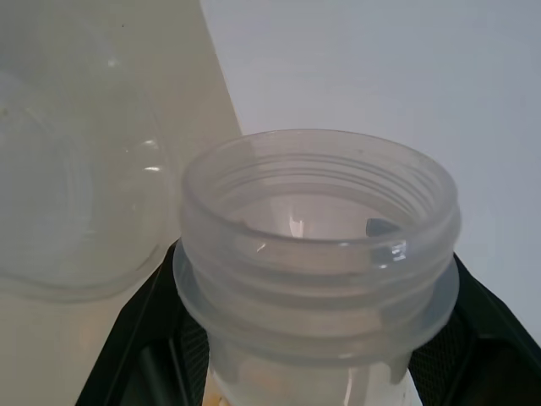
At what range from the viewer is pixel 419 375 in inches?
2.86

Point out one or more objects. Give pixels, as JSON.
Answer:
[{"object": "clear round-bellied flask", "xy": [318, 246]}]

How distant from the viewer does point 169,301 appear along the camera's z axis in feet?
0.21

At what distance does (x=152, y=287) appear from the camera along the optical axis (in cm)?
6.8

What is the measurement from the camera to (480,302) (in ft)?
0.22

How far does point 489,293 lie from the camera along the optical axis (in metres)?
0.07
